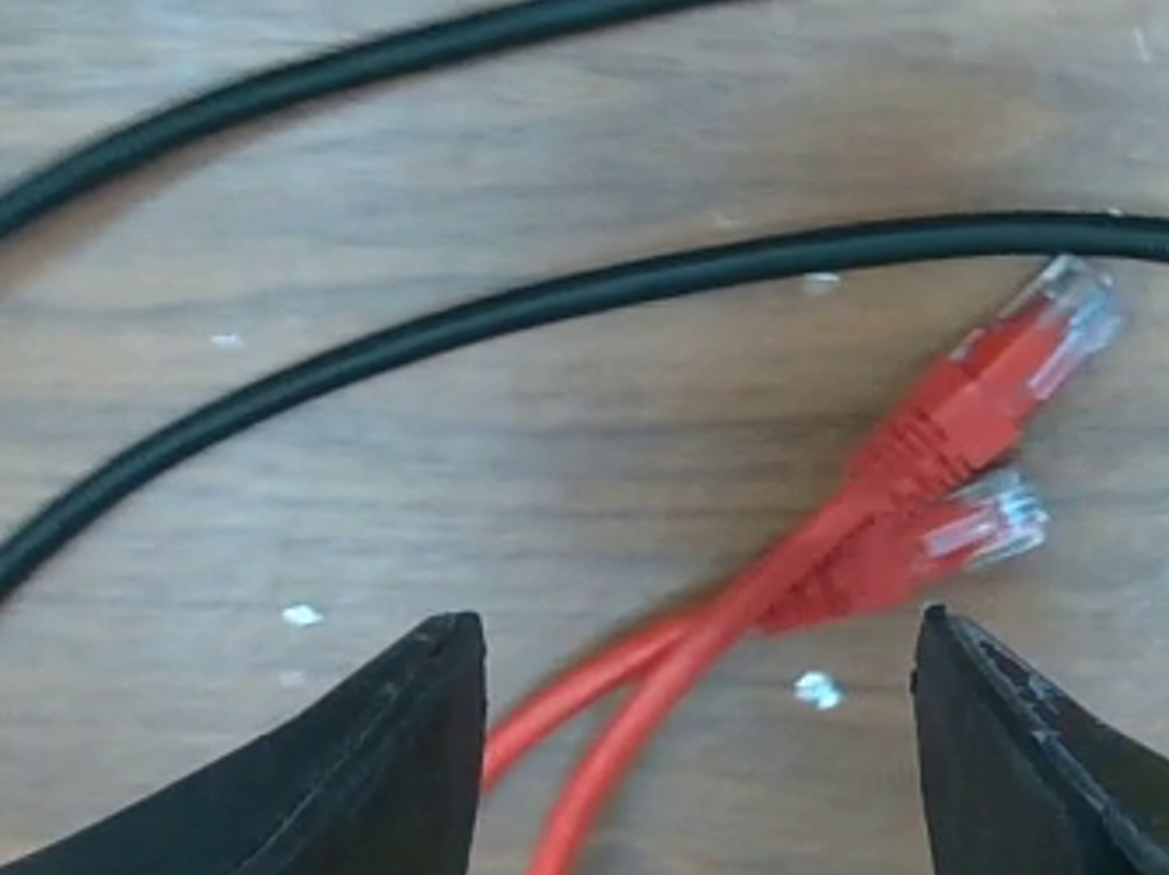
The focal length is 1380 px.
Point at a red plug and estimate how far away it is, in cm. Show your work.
Location: (971, 404)
Edge pixels: (880, 511), (1094, 271)
Size in the image = √((1094 − 880)² + (511 − 271)²) = 322 px
Actual size ≈ 4.4 cm
Distance = focal length × actual size / size in the image = 1380 × 4.4 / 322 = 18.9 cm
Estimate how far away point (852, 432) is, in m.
0.199
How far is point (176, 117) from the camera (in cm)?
20.0
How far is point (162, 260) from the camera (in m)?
0.207
